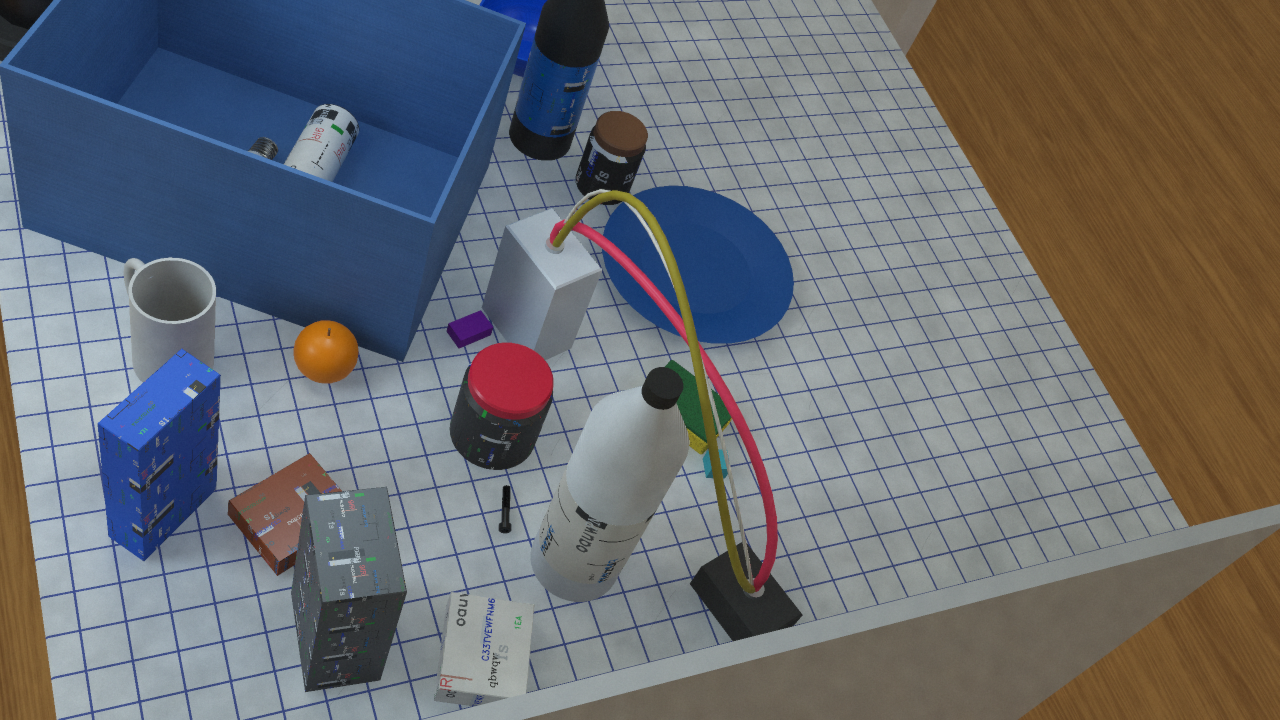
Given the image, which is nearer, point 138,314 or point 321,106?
point 138,314

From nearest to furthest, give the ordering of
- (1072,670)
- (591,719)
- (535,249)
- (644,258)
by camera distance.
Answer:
(591,719), (535,249), (644,258), (1072,670)

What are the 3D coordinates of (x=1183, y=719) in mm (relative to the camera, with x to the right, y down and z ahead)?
(982, 649, 2427)

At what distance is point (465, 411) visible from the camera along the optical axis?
50.23 inches

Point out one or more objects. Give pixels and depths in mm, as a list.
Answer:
- jar (501, 406): 1247 mm
- bottle (611, 488): 1107 mm

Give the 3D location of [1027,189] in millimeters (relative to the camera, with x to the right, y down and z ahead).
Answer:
(911, -401, 3160)

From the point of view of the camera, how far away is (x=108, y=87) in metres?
1.422

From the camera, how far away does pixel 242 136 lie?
1.484 meters

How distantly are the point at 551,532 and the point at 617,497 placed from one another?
12.6 centimetres

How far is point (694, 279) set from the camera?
1.541 m

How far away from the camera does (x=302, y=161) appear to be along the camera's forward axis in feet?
4.650

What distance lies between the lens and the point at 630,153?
150.5 cm

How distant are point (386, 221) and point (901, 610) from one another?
58.6 centimetres

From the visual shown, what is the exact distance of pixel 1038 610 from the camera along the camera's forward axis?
1370 mm

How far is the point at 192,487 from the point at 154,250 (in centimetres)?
27.6

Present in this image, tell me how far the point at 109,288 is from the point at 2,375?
1.007 meters

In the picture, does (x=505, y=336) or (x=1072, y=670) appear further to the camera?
(x=1072, y=670)

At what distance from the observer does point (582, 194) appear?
1567mm
